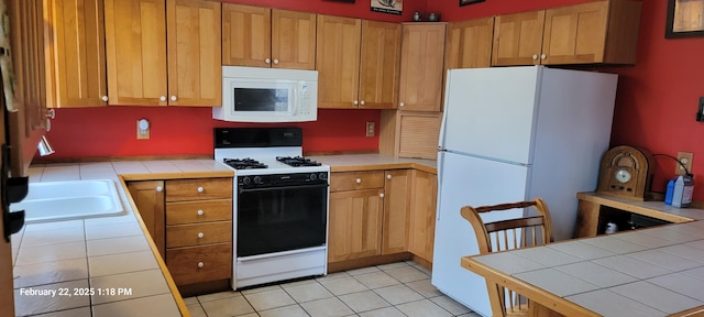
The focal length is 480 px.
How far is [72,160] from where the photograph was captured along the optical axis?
3.19m

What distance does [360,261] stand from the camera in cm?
379

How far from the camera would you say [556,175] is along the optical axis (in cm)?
272

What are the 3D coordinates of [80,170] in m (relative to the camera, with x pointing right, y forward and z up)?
(-1.68, 2.98, -0.07)

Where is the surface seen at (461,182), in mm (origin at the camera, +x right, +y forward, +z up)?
(694, 3045, -150)

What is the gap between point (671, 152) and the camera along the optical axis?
276cm

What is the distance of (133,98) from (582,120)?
2.74 meters

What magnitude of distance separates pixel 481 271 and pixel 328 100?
2437mm

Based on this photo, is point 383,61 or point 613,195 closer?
point 613,195

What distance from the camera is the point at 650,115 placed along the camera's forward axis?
2.85 metres

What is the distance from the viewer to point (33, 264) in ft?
4.48

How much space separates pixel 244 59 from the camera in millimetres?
3357

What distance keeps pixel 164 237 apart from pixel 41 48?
2221 mm

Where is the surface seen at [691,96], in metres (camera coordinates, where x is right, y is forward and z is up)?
(1.88, 2.66, 0.34)

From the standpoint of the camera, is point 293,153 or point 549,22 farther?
point 293,153

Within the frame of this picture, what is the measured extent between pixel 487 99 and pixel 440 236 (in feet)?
3.25

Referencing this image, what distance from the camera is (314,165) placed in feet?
11.3

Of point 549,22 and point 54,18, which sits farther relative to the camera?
point 549,22

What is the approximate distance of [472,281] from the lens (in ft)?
9.84

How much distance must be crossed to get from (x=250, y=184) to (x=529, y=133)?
5.75ft

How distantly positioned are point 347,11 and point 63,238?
288cm

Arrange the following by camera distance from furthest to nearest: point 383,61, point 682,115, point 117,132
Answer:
point 383,61 > point 117,132 > point 682,115

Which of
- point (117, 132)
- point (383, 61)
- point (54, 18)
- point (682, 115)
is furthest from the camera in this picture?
point (383, 61)
